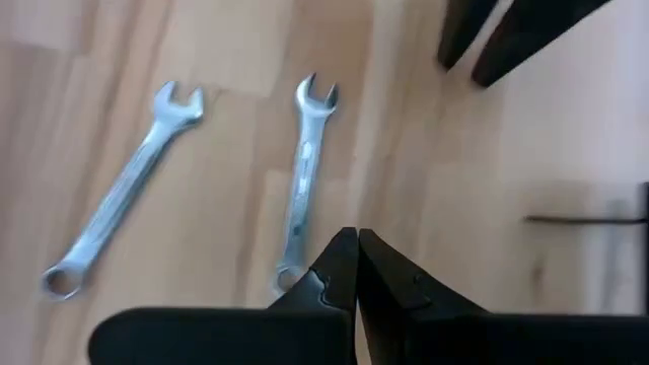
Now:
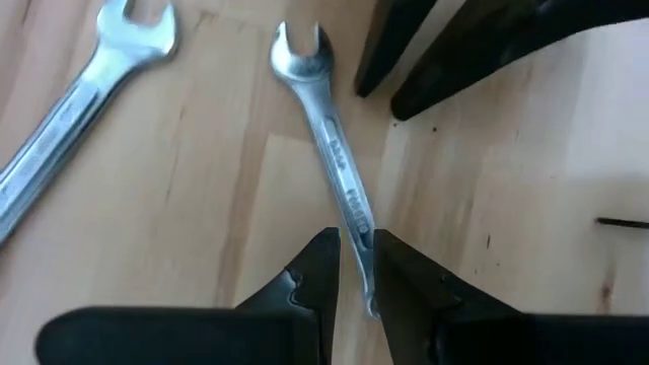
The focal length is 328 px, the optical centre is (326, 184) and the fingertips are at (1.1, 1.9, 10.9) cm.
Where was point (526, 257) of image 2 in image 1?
[468, 248]
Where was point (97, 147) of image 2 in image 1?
[153, 188]
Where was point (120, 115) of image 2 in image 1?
[166, 164]
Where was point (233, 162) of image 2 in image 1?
[243, 190]
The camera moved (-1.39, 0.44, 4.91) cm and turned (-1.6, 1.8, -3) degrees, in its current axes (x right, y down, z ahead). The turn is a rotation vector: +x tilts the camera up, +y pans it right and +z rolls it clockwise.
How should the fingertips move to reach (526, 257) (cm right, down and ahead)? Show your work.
In image 1: (468, 248)
Lens distortion: small
With the camera's turn undone = (468, 248) rotated by (1.6, -1.8, 3) degrees = (452, 245)
Shift in x = 452 − 526 = -74 px
Pixels from centre = 452 − 326 = 126 px
Depth = (focal length × move right − pixels from centre × move ahead) ÷ shift = (328 × (-1.39) − 126 × 4.91) ÷ (-74) = (-455.92 − 618.66) ÷ (-74) = -1074.58 ÷ (-74) = 14.5 cm
Right of the camera = (x − centre x) × depth ÷ focal length = (526 − 326) × 14.5 ÷ 328 = 8.8 cm
Down from the camera = (y − centre y) × depth ÷ focal length = (257 − 184) × 14.5 ÷ 328 = 3.2 cm
Offset = (right, down, depth) − fingertips = (8.8, 3.2, 14.5) − (1.1, 1.9, 10.9) = (7.7, 1.3, 3.6) cm
Is that point where the fingertips would close? no
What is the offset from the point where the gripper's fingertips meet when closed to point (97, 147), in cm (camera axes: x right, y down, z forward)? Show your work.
In image 1: (153, 188)
Lens distortion: small
With the camera's turn undone = (153, 188) rotated by (1.6, -1.8, 3) degrees = (140, 169)
Shift in x = 140 − 97 = 43 px
Pixels from centre = 140 − 326 = -186 px
Depth = (focal length × move right − pixels from centre × move ahead) ÷ shift = (328 × (-1.39) − (-186) × 4.91) ÷ 43 = (-455.92 − (-913.26)) ÷ 43 = 457.34 ÷ 43 = 10.6 cm
Right of the camera = (x − centre x) × depth ÷ focal length = (97 − 326) × 10.6 ÷ 328 = -7.4 cm
Down from the camera = (y − centre y) × depth ÷ focal length = (147 − 184) × 10.6 ÷ 328 = -1.2 cm
Offset = (right, down, depth) − fingertips = (-7.4, -1.2, 10.6) − (1.1, 1.9, 10.9) = (-8.5, -3.1, -0.3) cm
Is that point where the fingertips would close? no
